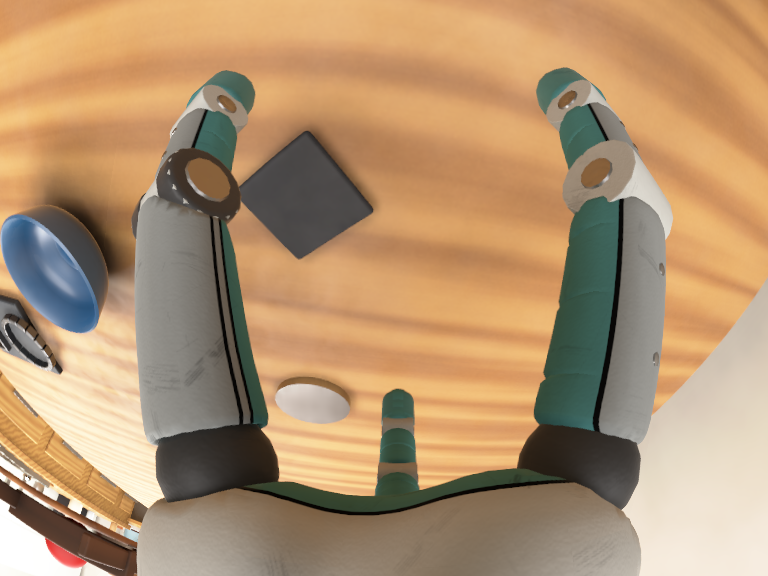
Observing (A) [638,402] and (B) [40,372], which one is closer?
(A) [638,402]

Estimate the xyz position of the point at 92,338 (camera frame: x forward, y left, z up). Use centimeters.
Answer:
(28.6, 30.7, -5.3)

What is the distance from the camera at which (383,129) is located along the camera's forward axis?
0.165m

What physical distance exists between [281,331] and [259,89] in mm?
172

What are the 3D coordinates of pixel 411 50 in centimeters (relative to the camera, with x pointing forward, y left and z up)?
(13.9, -1.3, 11.0)

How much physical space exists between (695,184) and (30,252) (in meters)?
0.497

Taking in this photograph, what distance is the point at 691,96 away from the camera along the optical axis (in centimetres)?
13.1

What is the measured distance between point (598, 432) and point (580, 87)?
8.1cm

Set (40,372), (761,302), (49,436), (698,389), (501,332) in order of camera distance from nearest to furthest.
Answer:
(501,332), (761,302), (40,372), (698,389), (49,436)

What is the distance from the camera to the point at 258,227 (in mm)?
203

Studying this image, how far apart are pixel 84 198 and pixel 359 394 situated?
0.278m

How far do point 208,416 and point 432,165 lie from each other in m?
0.166

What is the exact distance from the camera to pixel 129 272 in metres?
0.228

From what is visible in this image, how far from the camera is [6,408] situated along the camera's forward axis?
1136 mm

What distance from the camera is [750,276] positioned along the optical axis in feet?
0.685

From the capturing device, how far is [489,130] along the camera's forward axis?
0.163m

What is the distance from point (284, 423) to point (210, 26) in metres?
0.356

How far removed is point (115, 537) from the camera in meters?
0.163

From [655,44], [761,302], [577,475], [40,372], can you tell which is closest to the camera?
[577,475]

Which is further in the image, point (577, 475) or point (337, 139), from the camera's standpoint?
point (337, 139)

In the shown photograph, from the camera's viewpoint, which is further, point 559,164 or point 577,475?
point 559,164

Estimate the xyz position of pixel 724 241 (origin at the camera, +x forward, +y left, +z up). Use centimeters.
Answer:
(19.0, -27.0, 3.7)

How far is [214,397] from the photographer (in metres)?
0.042
